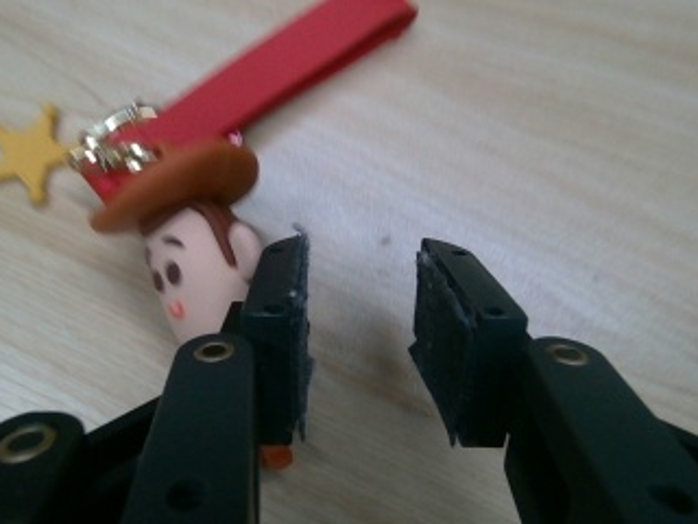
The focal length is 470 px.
| point (345, 315) distance from lens | 12.3 cm |
| 3D distance between point (38, 313) and point (249, 191) | 6.2 cm |
| point (38, 313) camera depth | 11.5 cm |
| point (208, 212) camera range | 11.0 cm |
| point (249, 191) z distance from camera | 12.4 cm |
| point (88, 105) observed depth | 13.5 cm |
